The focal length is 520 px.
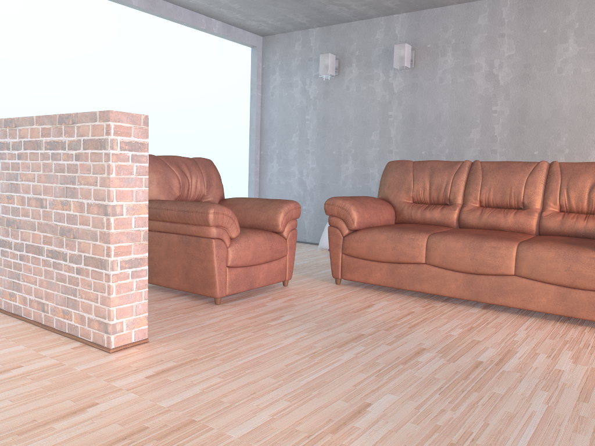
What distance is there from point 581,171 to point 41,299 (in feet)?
11.3

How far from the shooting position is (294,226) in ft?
12.1

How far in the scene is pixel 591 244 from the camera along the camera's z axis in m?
3.06

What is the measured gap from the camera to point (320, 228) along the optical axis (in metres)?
5.96

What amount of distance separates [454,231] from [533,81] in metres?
1.95

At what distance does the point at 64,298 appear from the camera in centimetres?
247

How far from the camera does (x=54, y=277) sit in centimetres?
251

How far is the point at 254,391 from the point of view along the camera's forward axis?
6.29 ft

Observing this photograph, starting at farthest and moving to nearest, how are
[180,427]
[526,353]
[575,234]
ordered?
[575,234], [526,353], [180,427]

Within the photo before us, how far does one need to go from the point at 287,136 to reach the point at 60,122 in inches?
154

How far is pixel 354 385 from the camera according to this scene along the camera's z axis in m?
2.00

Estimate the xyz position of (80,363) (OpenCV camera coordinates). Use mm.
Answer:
(-901, 585, 2139)

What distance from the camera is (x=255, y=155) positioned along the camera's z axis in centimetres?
636

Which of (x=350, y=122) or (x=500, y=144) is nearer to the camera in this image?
(x=500, y=144)

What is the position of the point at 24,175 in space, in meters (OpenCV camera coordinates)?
(-1.39, -0.24, 2.62)

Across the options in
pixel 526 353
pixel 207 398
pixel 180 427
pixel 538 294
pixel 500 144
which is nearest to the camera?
pixel 180 427

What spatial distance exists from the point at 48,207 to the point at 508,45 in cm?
409

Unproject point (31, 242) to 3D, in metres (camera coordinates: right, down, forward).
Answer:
(-1.35, 0.10, 2.62)

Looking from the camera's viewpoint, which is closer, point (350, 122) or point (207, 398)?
point (207, 398)

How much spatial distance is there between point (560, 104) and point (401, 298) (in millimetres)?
2402

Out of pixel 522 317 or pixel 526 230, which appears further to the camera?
pixel 526 230

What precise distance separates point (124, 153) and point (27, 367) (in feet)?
3.16

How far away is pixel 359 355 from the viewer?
7.68ft
